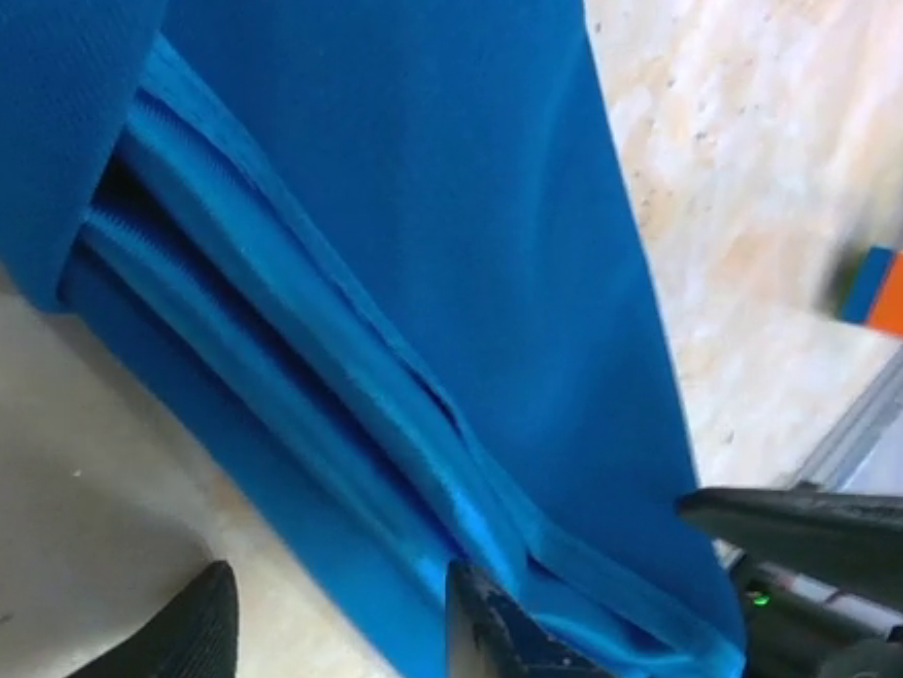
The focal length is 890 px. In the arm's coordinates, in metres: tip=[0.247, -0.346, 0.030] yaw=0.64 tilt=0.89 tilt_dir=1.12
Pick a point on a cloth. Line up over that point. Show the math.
Cloth: at (273, 167)
Where the gripper would land: (308, 566)
Offset right in the image ≈ -0.006 m
Offset up in the image ≈ 0.067 m
Image right, in the arm's axes = (cos(yaw), sin(yaw)) = (cos(0.64), sin(0.64)) = (0.802, 0.597)
Image up, in the arm's axes = (-sin(yaw), cos(yaw)) = (-0.597, 0.802)
Move = offset right × image right + offset up × image up = -0.006 × (0.802, 0.597) + 0.067 × (-0.597, 0.802) = (-0.045, 0.050) m
Target = tip + move = (0.247, -0.346) + (-0.045, 0.050) = (0.202, -0.296) m
Length of the move = √((-0.045)² + 0.050²) = 0.067 m
Already lined up (within 0.02 m)? 0.067 ≥ 0.02, so no
